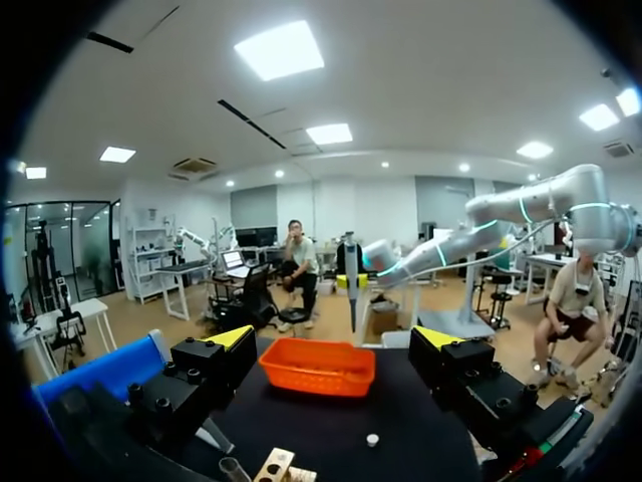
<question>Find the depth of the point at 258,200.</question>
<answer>Approximately 5.806 m.</answer>
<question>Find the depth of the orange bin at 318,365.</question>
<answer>Approximately 0.590 m.</answer>
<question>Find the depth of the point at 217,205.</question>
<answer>Approximately 5.605 m.</answer>
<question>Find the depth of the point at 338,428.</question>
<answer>Approximately 0.343 m.</answer>
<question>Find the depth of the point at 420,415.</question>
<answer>Approximately 0.349 m.</answer>
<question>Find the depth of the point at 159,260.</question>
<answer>Approximately 3.464 m.</answer>
